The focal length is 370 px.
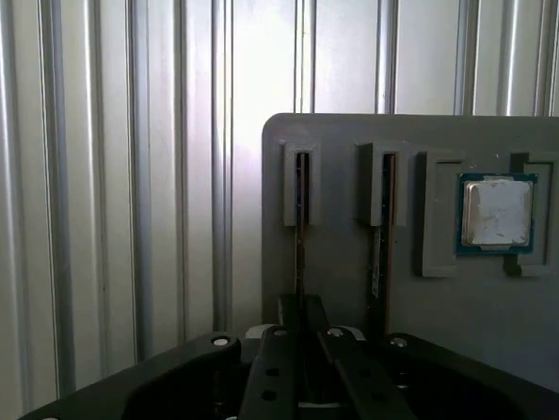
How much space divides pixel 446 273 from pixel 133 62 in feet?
0.58

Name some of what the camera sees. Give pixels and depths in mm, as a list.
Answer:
- square silver processor (497, 214): 168 mm
- grey holder plate (347, 137): 170 mm
- ram (300, 222): 166 mm

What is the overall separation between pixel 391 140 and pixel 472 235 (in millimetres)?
57

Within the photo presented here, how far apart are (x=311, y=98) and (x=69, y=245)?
0.450ft

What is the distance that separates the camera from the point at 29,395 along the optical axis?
0.18m

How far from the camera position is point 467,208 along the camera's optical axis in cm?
16.7

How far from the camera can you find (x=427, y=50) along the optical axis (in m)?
0.18

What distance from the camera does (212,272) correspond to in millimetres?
184

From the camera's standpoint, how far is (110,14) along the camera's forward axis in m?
0.17

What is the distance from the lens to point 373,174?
15.7 centimetres

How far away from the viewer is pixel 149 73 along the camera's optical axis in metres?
0.17

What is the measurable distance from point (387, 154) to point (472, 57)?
73 mm

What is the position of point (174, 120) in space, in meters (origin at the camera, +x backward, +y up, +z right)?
(-0.175, 0.043, -0.050)

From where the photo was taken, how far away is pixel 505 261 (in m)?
0.18

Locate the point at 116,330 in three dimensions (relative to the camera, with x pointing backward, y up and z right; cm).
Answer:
(-18.4, -6.0, -8.2)
